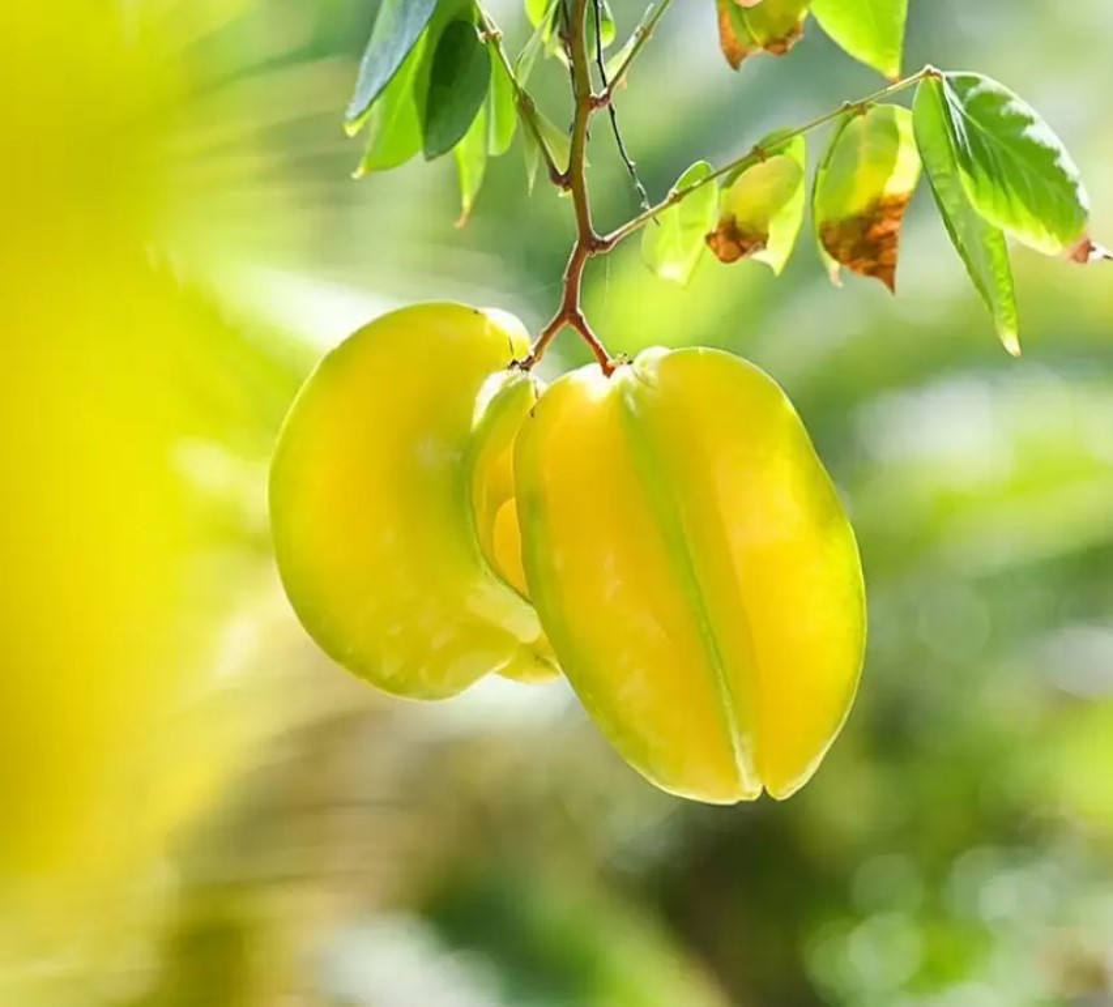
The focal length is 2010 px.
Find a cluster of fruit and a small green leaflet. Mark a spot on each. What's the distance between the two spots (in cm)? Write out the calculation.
Cluster of fruit: pixel (579, 545), depth ≈ 41.1 cm
Small green leaflet: pixel (963, 213), depth ≈ 44.1 cm
Gap in the image plane ≈ 11.1 cm
Depth gap = 44.1 − 41.1 = 3.0 cm
Total distance = √(gap in the image plane² + depth gap²) = √(11.1² + 3.0²) = 11.5 cm
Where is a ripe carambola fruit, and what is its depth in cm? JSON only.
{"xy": [691, 572], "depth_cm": 41.2}
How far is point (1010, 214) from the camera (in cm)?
43.8
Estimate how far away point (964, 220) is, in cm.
44.0
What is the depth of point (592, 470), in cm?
41.2
